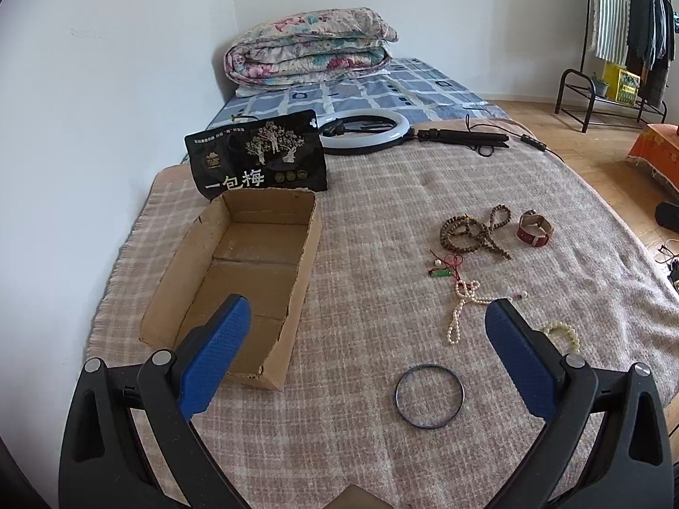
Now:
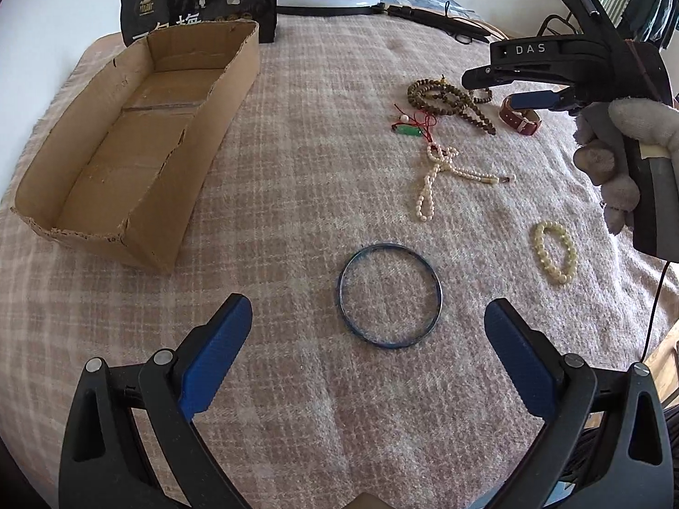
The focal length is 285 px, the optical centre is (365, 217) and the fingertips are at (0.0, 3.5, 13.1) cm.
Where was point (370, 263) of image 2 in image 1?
[415, 378]
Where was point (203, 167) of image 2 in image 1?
[297, 319]
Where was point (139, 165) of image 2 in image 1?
[252, 313]
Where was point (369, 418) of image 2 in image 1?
[414, 471]
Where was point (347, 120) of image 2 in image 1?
[395, 272]
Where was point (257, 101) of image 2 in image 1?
[325, 257]
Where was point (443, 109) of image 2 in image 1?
[468, 247]
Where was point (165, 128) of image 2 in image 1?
[260, 282]
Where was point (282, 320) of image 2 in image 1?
[359, 416]
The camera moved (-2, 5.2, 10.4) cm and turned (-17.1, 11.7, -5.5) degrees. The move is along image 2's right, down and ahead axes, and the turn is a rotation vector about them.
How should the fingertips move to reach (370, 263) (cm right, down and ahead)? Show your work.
Match in image 1: (415, 378)
Lens distortion: too large to triangulate
Depth ≈ 18.7 cm
Right of the camera = (x − centre x) × depth ÷ focal length = (370 − 365) × 18.7 ÷ 285 = 0.3 cm
Down from the camera = (y − centre y) × depth ÷ focal length = (263 − 217) × 18.7 ÷ 285 = 3.0 cm
Offset = (right, down, depth) − fingertips = (0.3, 3.0, 18.7) − (0.0, 3.5, 13.1) = (0.3, -0.5, 5.6) cm
Between the fingers? no
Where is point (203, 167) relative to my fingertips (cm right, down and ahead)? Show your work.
Match in image 1: (297, 319)
Lens distortion: too large to triangulate
Depth ≈ 18.5 cm
Right of the camera ≈ -12.0 cm
Down from the camera ≈ -3.7 cm
Offset = (right, down, depth) − fingertips = (-12.0, -3.7, 18.5) − (0.0, 3.5, 13.1) = (-12.0, -7.2, 5.4) cm
Between the fingers? no
